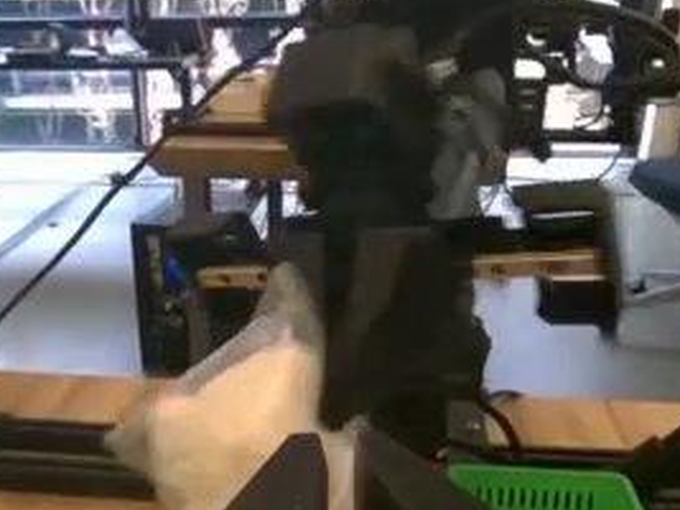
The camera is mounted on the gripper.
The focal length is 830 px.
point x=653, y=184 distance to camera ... 297 cm
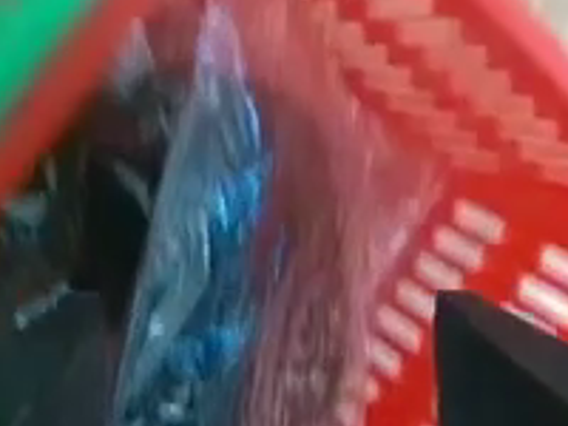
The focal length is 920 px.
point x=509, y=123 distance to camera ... 16 cm
